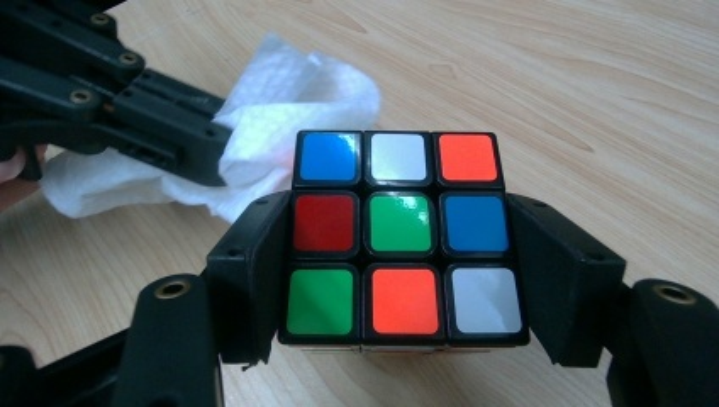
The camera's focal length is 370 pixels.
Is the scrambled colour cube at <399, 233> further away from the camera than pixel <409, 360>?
no

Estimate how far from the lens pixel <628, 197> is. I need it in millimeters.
176 millimeters.

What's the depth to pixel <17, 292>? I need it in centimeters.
Roughly 19.3 centimeters from the viewpoint.

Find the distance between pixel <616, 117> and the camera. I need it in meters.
I'd estimate 0.203 meters.

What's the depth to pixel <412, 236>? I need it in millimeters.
Looks like 80 millimeters.

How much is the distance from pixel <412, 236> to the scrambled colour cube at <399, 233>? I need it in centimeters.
~0.3 centimeters

